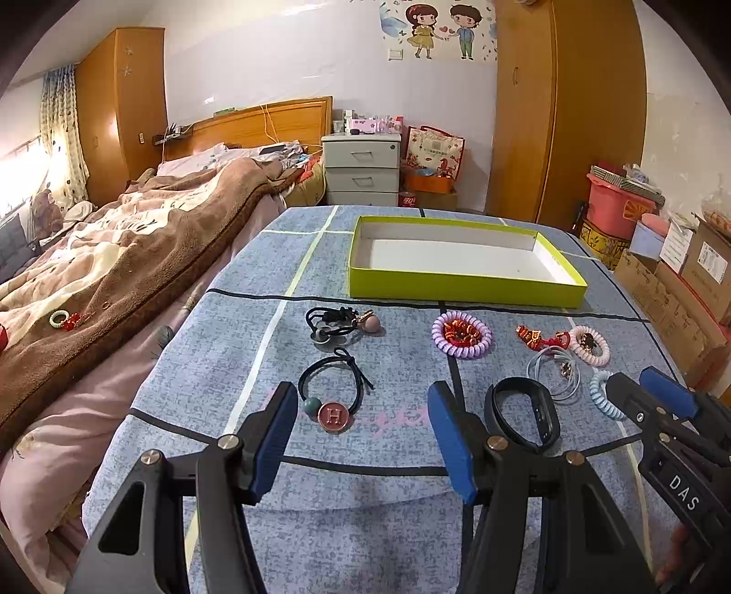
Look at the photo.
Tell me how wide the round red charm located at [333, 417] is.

about 0.02m

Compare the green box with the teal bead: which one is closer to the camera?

the teal bead

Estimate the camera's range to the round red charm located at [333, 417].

about 0.17m

